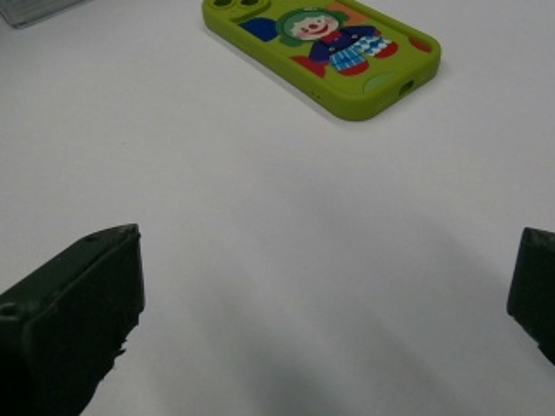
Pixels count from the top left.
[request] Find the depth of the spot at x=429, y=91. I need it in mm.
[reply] 201 millimeters from the camera.
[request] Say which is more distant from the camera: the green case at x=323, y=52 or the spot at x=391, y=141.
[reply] The green case at x=323, y=52, by depth.
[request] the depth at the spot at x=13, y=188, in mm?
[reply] Its depth is about 191 millimeters.
